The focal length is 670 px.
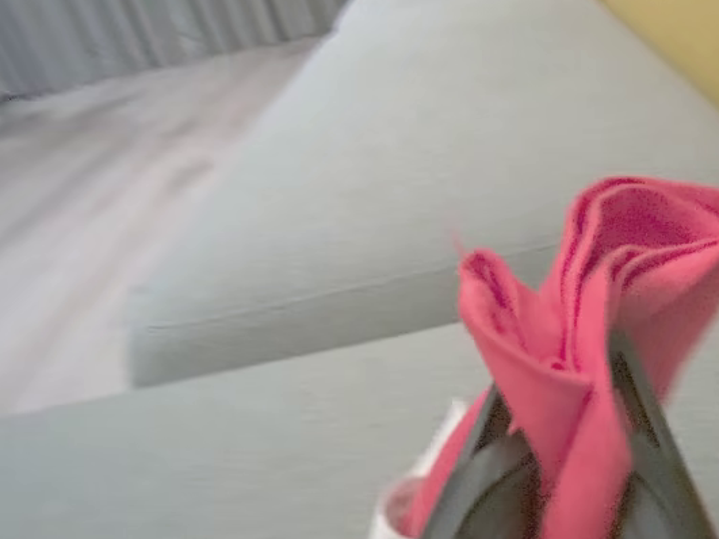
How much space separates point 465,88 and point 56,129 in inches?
101.79

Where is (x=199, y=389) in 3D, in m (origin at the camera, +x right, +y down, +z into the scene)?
(-0.080, 0.064, 0.388)

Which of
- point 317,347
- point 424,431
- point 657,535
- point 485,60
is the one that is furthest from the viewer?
point 485,60

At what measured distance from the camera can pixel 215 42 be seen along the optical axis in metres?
3.63

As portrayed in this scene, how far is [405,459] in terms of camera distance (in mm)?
272

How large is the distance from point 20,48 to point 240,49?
1.01 metres

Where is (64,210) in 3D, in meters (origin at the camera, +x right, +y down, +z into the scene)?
(-0.745, -0.151, 2.048)

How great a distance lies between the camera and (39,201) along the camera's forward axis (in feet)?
7.24

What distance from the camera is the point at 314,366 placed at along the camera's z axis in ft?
1.22

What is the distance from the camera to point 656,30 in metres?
0.91

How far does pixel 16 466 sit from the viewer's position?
37.3 centimetres

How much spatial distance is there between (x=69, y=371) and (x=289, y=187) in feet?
2.54

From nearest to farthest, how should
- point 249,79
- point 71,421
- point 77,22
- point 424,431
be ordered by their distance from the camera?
point 424,431, point 71,421, point 249,79, point 77,22

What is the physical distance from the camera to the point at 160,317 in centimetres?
56.6

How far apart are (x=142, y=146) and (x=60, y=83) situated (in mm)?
1658

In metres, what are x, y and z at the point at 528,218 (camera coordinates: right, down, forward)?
(0.124, -0.039, 0.493)

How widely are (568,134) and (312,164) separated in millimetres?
244

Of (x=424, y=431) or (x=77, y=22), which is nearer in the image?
(x=424, y=431)

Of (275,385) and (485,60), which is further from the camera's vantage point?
(485,60)

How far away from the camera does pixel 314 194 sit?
24.18 inches

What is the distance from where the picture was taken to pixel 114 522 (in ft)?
0.99

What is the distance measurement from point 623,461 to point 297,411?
0.901 feet

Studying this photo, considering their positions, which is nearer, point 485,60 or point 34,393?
point 485,60
